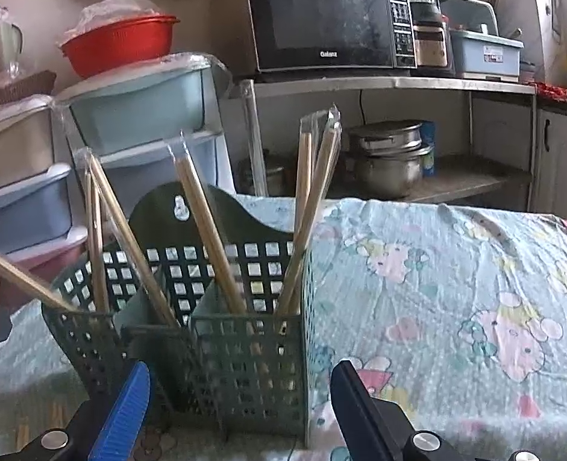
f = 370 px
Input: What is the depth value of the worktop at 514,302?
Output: approximately 32.8 centimetres
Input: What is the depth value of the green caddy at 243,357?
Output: approximately 19.4 centimetres
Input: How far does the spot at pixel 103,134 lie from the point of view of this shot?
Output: approximately 71.8 centimetres
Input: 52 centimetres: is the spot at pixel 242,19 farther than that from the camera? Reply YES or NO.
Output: YES
